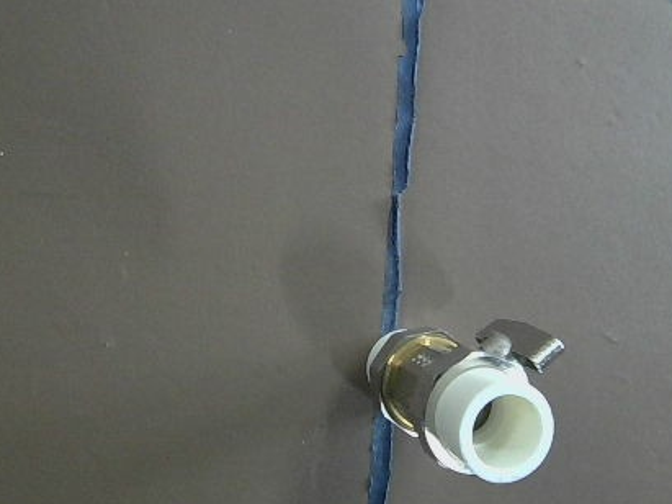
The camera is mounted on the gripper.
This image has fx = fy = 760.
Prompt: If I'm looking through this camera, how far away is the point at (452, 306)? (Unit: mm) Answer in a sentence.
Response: The camera is 329 millimetres from the point at (452, 306).

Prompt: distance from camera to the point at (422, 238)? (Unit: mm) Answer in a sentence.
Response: The point at (422, 238) sits about 324 millimetres away.

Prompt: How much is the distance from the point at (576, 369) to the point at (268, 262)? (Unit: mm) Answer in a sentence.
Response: It comes to 151 millimetres.

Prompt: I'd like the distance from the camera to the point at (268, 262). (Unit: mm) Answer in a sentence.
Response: The camera is 309 millimetres from the point at (268, 262).

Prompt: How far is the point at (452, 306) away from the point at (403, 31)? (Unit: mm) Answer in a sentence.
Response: They're about 118 millimetres apart.

